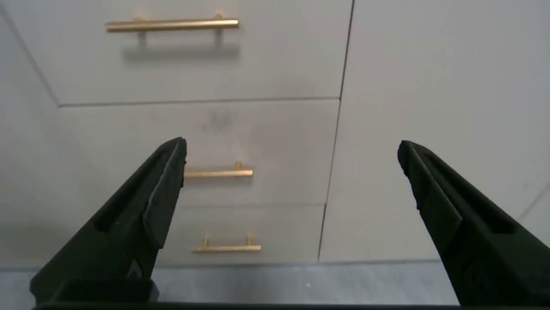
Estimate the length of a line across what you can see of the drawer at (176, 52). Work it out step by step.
Physical size: about 39.0 cm
Edges: (30, 52), (345, 52)
Size in the image = 345 - 30 = 315 px
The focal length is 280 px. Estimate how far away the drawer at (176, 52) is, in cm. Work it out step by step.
Distance = focal length * physical size / size in the image = 280 * 39.0 / 315 = 34.7 cm
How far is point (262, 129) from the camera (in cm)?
43.3
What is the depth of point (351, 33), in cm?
34.5
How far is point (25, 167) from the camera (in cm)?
47.5
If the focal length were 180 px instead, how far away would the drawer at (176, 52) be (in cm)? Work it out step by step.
Distance = focal length * physical size / size in the image = 180 * 39.0 / 315 = 22.3 cm
